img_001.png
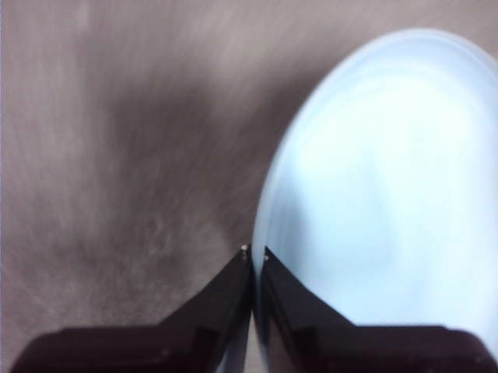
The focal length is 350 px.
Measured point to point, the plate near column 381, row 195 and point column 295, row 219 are five centimetres apart.
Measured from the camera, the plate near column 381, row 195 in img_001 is eighteen centimetres away.
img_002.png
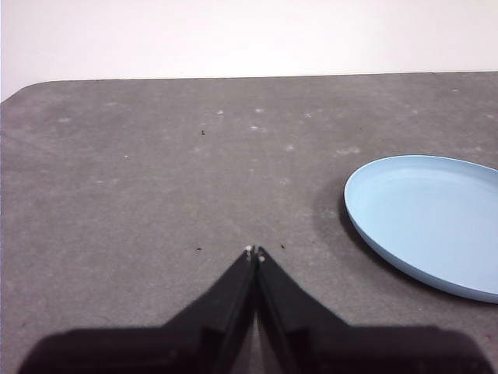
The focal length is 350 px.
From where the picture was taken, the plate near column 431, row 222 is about thirty-three centimetres away.
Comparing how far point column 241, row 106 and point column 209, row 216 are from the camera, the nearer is point column 209, row 216.
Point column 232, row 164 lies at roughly forty-three centimetres from the camera.
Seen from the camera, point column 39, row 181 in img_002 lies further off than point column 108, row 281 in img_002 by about twelve centimetres.
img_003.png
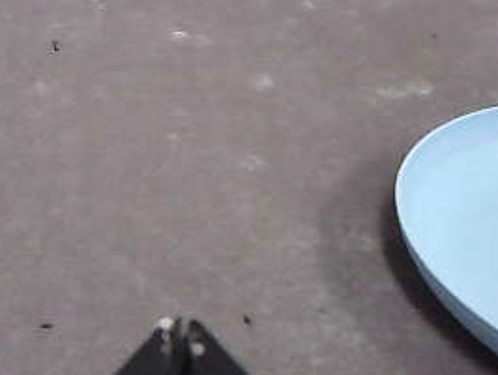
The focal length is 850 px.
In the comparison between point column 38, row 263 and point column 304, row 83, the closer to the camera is point column 38, row 263.
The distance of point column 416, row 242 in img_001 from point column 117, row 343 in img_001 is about seventeen centimetres.
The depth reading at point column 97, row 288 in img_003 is thirty-two centimetres.
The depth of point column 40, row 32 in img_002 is sixty-six centimetres.
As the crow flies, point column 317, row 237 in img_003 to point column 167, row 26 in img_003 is twenty-three centimetres.
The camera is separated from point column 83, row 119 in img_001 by twenty centimetres.
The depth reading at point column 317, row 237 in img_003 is thirty-six centimetres.
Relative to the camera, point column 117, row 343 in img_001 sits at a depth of five centimetres.
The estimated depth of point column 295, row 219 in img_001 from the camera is fifteen centimetres.
